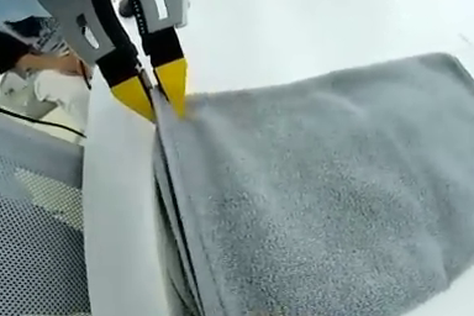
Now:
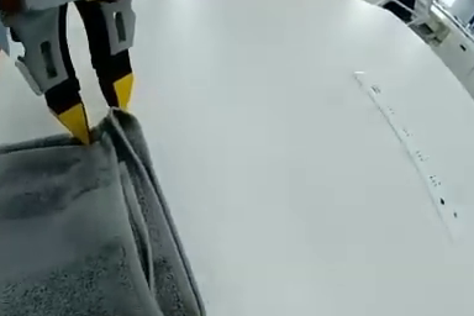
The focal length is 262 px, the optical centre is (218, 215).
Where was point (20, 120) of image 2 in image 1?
hidden
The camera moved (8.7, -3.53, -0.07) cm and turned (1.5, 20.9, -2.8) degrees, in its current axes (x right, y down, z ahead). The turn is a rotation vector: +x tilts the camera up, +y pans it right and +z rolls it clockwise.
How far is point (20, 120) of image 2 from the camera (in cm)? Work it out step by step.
Same point in image 1: hidden, so can't triangulate
Depth ≈ 21.9 cm
